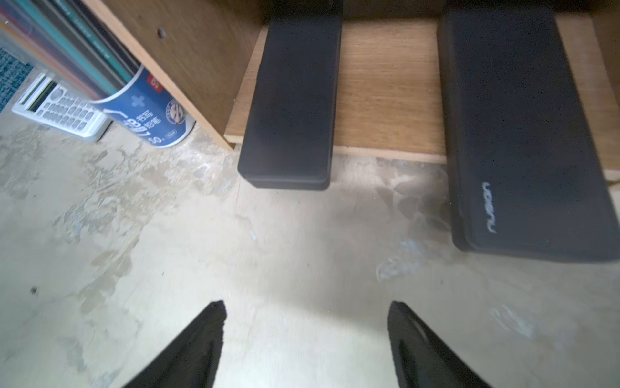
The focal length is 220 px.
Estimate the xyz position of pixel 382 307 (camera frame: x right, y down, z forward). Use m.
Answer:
(0.056, 0.078, 0.159)

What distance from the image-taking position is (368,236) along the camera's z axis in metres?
0.177

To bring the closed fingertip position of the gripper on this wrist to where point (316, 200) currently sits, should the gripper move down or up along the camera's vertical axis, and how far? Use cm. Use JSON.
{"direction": "up", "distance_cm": 4.4}

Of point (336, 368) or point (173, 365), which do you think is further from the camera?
point (336, 368)

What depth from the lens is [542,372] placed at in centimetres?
13.2

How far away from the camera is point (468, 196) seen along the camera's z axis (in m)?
0.131

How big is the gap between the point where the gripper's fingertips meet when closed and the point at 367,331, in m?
0.085

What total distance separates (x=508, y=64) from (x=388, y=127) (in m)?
0.087

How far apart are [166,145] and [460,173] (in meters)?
0.278

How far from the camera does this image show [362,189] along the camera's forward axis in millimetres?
191

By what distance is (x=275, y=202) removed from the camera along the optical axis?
202 mm

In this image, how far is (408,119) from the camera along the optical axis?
0.595 feet

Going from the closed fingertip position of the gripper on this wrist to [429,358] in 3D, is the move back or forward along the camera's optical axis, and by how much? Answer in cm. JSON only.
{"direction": "back", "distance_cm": 2.9}

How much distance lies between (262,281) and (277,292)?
0.016m

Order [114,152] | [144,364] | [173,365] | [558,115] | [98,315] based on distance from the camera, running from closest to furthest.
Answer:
[173,365] → [558,115] → [144,364] → [98,315] → [114,152]

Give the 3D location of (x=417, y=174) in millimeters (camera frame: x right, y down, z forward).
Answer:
(96, -15, 187)

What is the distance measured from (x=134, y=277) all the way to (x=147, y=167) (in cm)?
11.0

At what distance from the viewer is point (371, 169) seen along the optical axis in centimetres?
19.6

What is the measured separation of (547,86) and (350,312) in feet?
0.644

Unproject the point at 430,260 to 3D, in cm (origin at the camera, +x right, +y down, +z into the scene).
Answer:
(9.4, 4.7, 16.3)

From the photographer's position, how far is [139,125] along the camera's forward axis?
0.213 meters

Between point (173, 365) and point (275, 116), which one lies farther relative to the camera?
point (275, 116)

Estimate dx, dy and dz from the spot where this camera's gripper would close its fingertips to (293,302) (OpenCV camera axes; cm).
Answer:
(-1.1, 2.9, 7.6)

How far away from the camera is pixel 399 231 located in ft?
0.571

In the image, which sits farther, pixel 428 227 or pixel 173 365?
pixel 428 227

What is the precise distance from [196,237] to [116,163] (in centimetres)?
15.0

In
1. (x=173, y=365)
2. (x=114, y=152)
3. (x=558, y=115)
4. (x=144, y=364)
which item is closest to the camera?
(x=173, y=365)
